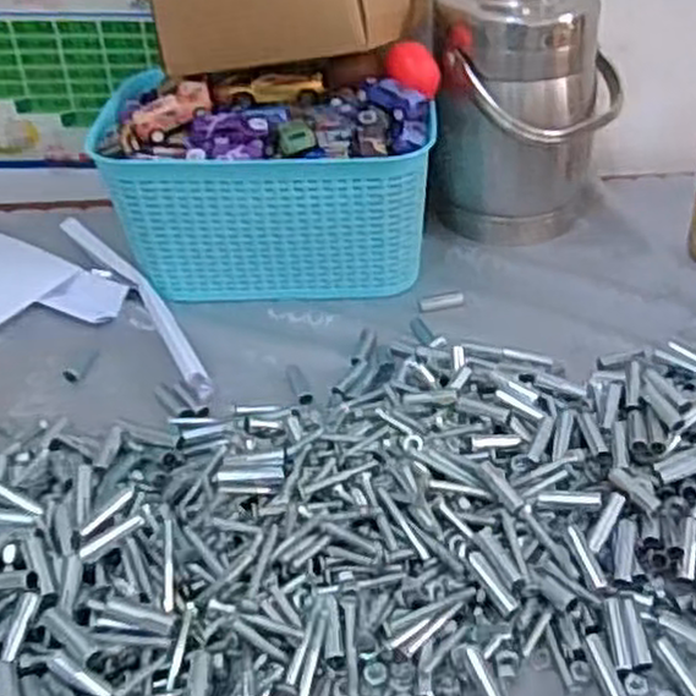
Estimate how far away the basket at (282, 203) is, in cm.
76.5
